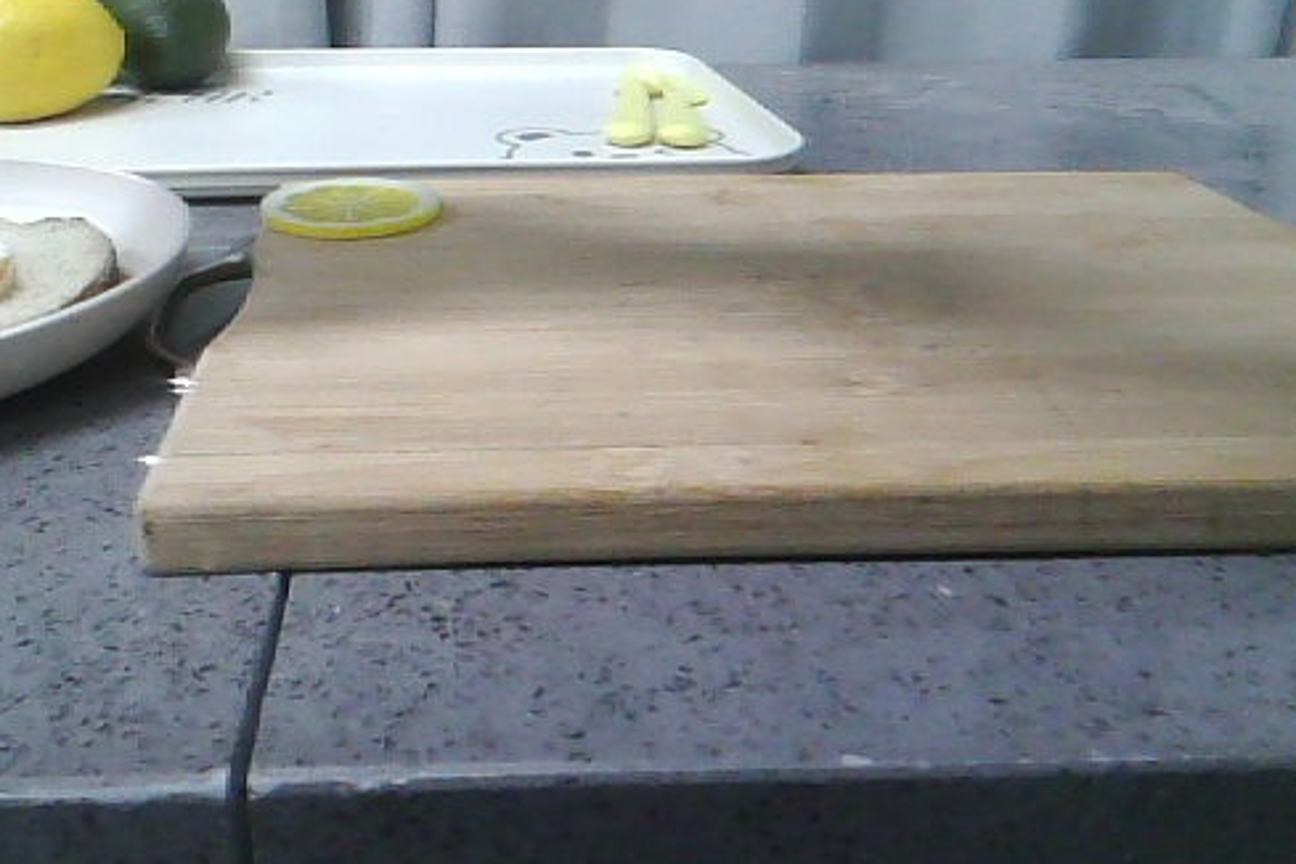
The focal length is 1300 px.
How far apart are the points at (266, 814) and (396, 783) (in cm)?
2.1
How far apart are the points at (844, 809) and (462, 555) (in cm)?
8.7
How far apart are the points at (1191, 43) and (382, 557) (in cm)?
76.7
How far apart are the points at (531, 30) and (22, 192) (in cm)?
44.6
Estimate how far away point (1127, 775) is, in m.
0.21
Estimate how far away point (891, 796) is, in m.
0.21
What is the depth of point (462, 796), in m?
0.21
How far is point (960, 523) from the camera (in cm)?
25.9
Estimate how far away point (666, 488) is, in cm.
25.6
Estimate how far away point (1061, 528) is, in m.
0.26
